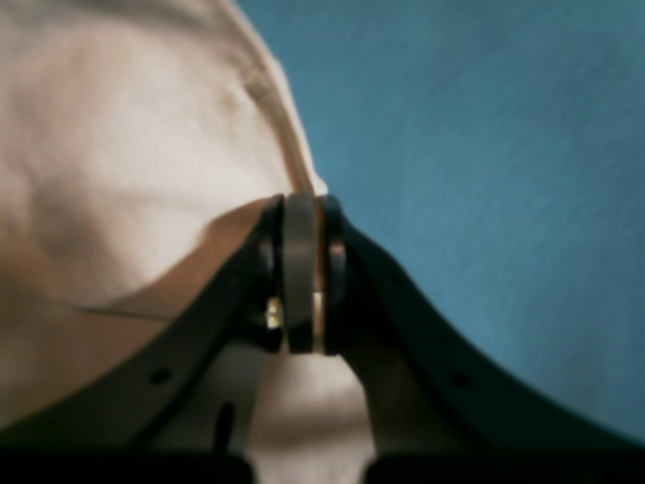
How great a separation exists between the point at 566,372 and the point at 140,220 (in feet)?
0.46

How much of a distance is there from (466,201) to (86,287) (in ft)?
0.38

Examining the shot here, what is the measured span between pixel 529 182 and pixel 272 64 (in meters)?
0.07

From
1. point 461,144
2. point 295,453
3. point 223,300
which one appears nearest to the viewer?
point 223,300

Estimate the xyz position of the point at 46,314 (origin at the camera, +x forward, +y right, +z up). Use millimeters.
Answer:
(115, -89, -24)

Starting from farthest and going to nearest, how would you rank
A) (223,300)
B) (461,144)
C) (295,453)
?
(295,453) > (461,144) > (223,300)

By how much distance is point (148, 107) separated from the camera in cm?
9.6

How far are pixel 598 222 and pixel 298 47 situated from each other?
0.09m

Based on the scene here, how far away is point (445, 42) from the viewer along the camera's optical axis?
0.09 meters

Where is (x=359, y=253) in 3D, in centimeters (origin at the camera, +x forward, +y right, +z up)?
(8.8, 0.9, -0.3)

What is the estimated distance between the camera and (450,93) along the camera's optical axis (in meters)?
0.09

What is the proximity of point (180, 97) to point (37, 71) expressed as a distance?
0.121 ft

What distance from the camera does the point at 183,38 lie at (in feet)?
0.29

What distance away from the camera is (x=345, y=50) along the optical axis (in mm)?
89

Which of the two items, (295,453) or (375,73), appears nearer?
(375,73)

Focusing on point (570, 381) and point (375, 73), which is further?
point (570, 381)

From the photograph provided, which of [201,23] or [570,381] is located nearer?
[201,23]

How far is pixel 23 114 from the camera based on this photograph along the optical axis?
3.77 inches

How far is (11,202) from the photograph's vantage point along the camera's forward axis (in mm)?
104

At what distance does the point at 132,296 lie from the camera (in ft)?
0.36

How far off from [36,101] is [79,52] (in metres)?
0.02

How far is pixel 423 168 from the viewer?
9.7 cm

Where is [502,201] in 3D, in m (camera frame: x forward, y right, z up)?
(0.100, 0.048, 0.011)
